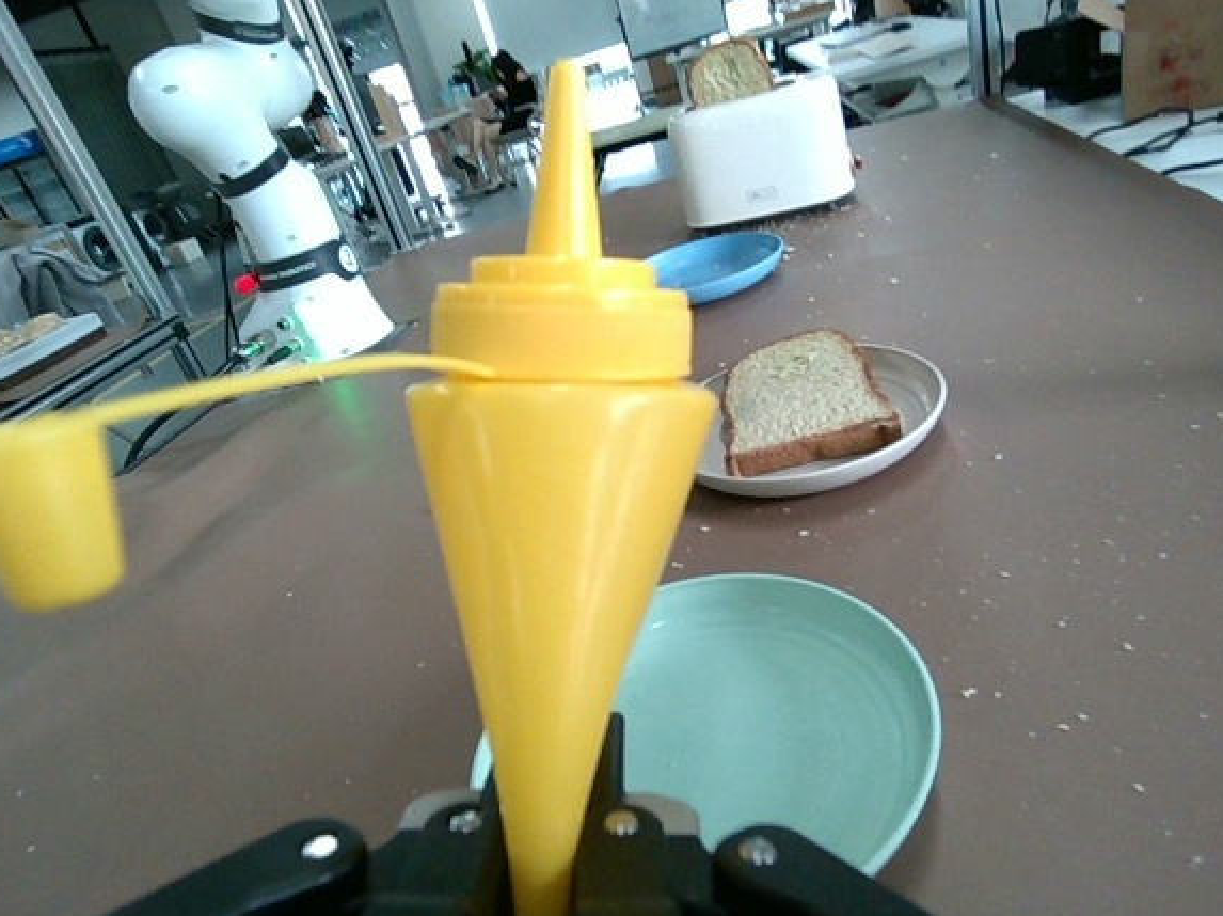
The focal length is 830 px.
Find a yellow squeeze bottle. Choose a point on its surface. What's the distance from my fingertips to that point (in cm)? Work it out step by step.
Where the fingertips would meet: pixel (570, 763), depth ≈ 16.4 cm
Yellow squeeze bottle: pixel (556, 460), depth ≈ 10.4 cm
Forward = object depth - fingertip depth = 10.4 - 16.4 = -6.0 cm
Right of the fingertips ≈ 0.2 cm
Down from the fingertips ≈ -6.0 cm
Straight-line distance = √(forward² + right² + down²) = √((-6.0)² + 0.2² + (-6.0)²) = 8.5 cm
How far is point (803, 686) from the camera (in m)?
0.38
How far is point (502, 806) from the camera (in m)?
0.12
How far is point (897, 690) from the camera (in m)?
0.34
